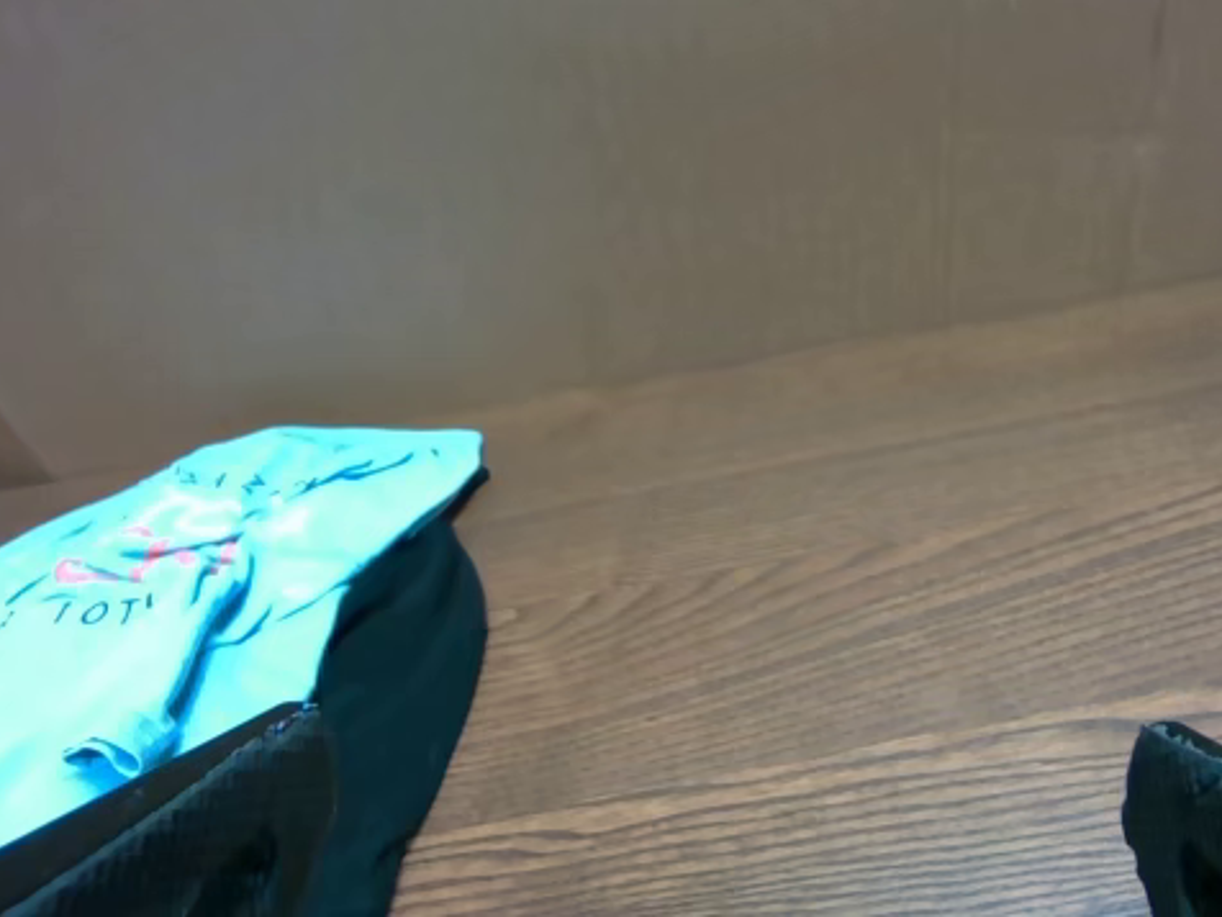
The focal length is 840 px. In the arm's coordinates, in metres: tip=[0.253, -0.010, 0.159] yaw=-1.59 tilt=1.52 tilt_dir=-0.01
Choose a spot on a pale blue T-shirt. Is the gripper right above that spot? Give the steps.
Pale blue T-shirt: at (132, 630)
Where the gripper would land: below the picture
Offset right in the picture: about -0.303 m
Offset up in the picture: about 0.227 m
Picture right, in the arm's axes = (cos(yaw), sin(yaw)) = (cos(-1.59), sin(-1.59)) = (-0.019, -1.000)
Picture up, in the arm's axes = (-sin(yaw), cos(yaw)) = (1.000, -0.019)
Move = offset right * picture right + offset up * picture up = -0.303 * (-0.019, -1.000) + 0.227 * (1.000, -0.019) = (0.233, 0.299) m
New position = tip + move = (0.253, -0.010) + (0.233, 0.299) = (0.486, 0.289) m
Distance to move = sqrt(0.233^2 + 0.299^2) = 0.379 m
Lined up (within 0.02 m)? 0.379 >= 0.02, so no
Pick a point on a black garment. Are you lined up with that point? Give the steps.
Black garment: at (406, 646)
Where the gripper would land: below the picture
Offset right in the picture: about -0.171 m
Offset up in the picture: about 0.217 m
Picture right, in the arm's axes = (cos(yaw), sin(yaw)) = (cos(-1.59), sin(-1.59)) = (-0.019, -1.000)
Picture up, in the arm's axes = (-sin(yaw), cos(yaw)) = (1.000, -0.019)
Move = offset right * picture right + offset up * picture up = -0.171 * (-0.019, -1.000) + 0.217 * (1.000, -0.019) = (0.220, 0.167) m
New position = tip + move = (0.253, -0.010) + (0.220, 0.167) = (0.473, 0.157) m
Distance to move = sqrt(0.220^2 + 0.167^2) = 0.276 m
Lined up (within 0.02 m)? 0.276 >= 0.02, so no
